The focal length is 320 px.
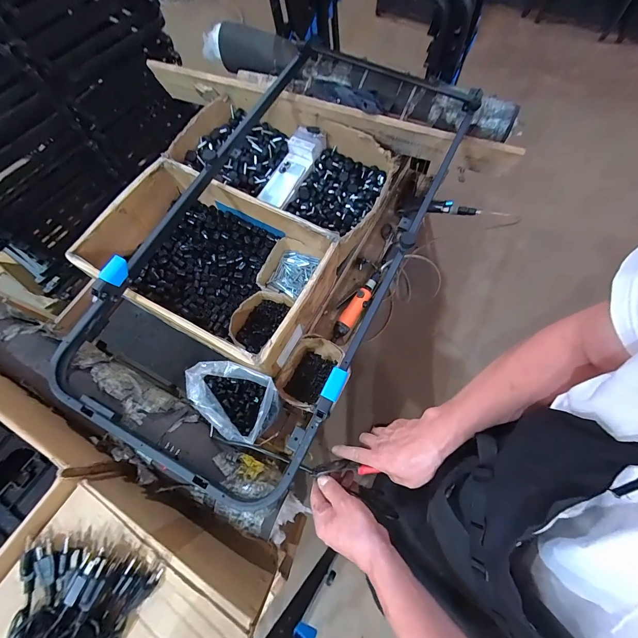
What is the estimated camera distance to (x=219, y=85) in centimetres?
97.9

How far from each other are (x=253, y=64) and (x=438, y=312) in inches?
48.68

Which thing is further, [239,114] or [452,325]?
[452,325]

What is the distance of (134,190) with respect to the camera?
0.798 metres

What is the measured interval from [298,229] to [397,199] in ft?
1.392

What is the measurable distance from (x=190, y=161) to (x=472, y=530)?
1.063 meters

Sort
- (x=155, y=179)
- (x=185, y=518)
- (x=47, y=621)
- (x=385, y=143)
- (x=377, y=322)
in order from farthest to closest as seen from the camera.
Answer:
(x=377, y=322) > (x=385, y=143) > (x=155, y=179) > (x=185, y=518) > (x=47, y=621)

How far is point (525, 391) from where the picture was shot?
41.9cm

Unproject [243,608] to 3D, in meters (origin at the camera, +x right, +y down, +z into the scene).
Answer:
(-0.105, 0.404, 0.448)

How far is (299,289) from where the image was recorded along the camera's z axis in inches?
32.80

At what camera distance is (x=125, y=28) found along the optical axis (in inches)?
57.77

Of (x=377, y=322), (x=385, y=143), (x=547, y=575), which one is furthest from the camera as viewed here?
(x=377, y=322)

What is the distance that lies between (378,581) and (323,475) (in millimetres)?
156

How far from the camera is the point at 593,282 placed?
5.267 feet

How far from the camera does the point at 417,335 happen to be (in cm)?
154.9

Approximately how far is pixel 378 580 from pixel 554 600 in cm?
20.6

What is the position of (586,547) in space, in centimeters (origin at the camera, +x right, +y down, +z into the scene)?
(19.3, 16.5, 23.2)

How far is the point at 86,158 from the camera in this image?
5.270 feet

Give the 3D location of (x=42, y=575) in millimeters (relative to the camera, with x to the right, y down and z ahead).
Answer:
(-384, 356, 447)

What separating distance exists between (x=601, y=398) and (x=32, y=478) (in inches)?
35.64

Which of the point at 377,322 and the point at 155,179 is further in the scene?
the point at 377,322

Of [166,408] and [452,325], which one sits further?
[452,325]

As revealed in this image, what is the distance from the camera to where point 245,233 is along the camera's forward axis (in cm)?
86.2
